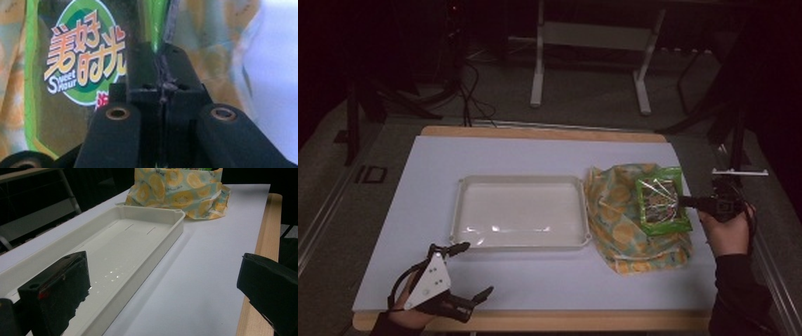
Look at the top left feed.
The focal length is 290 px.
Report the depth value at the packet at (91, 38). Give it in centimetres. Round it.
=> 14cm.
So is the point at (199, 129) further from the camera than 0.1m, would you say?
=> No.
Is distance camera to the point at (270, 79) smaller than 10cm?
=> No.
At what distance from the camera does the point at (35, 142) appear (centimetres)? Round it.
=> 19cm.
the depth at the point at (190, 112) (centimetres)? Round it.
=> 8cm.
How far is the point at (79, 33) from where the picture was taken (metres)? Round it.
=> 0.15m.
